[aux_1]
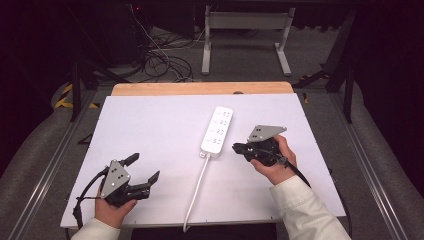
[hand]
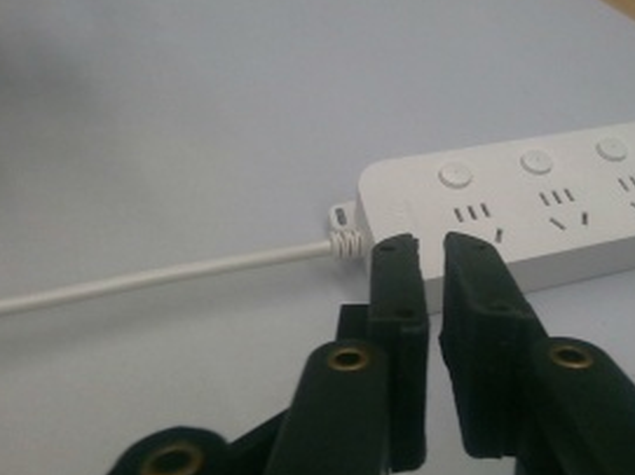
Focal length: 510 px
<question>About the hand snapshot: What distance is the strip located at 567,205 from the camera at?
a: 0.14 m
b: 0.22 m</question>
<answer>b</answer>
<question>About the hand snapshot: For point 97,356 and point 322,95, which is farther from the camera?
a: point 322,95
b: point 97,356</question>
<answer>a</answer>
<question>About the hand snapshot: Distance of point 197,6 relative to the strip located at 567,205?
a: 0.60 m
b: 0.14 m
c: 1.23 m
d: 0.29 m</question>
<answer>d</answer>
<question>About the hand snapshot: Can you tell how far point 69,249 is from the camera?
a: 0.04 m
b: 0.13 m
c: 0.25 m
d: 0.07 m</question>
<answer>c</answer>
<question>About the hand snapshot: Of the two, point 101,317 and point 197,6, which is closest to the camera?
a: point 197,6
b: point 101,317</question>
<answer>b</answer>
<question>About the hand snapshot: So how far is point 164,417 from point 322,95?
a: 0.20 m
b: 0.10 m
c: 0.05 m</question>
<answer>a</answer>
